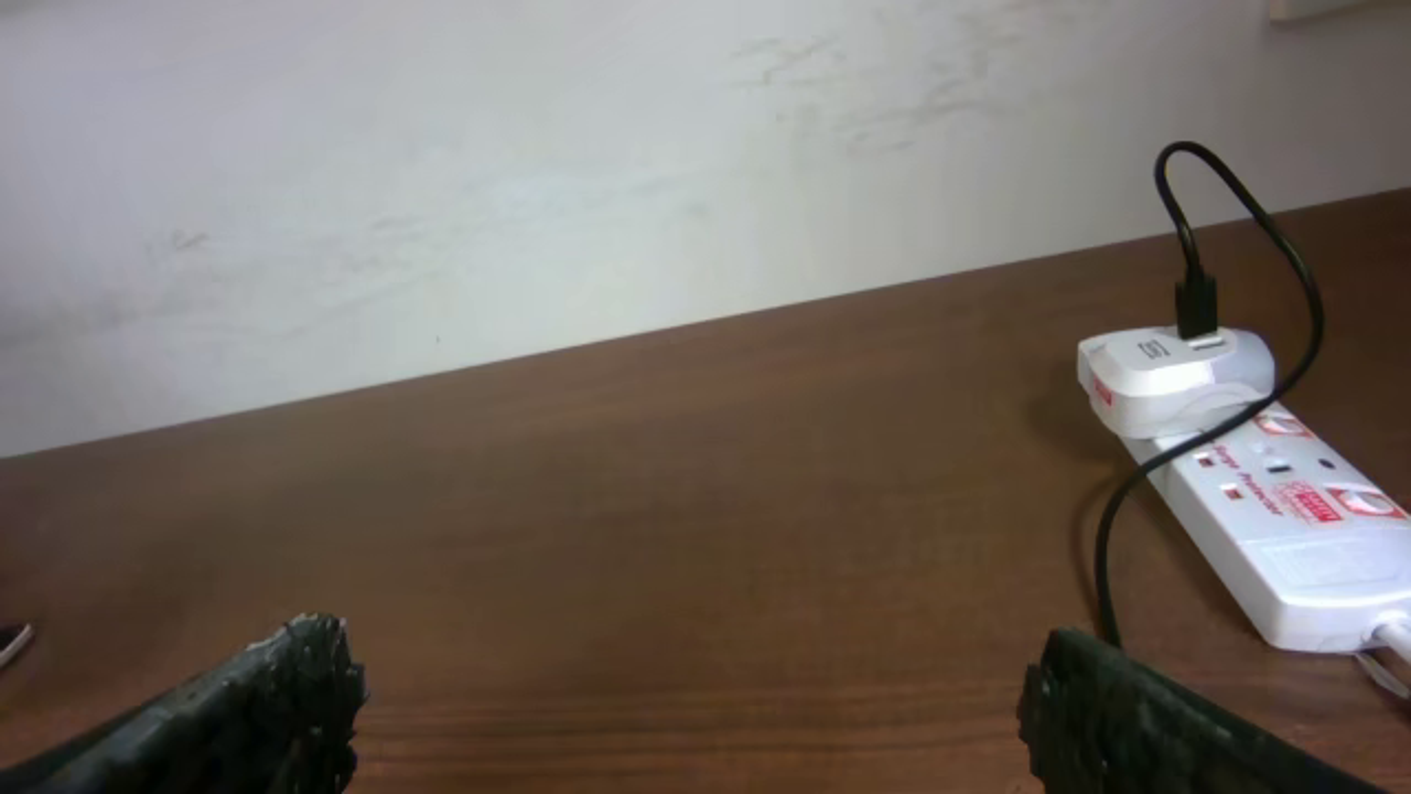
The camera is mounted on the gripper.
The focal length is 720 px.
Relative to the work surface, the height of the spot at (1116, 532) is 0.0 centimeters.
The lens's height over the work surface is 24.7 centimeters.
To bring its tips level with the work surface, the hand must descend 17.3 centimeters.
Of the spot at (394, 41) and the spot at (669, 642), the spot at (394, 41) is higher.
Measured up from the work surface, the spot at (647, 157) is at 14.8 centimeters.
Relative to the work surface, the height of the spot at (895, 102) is 14.6 centimeters.
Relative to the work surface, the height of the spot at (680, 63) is 20.9 centimeters.
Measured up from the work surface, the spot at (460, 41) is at 26.3 centimeters.
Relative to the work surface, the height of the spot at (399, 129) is 21.5 centimeters.
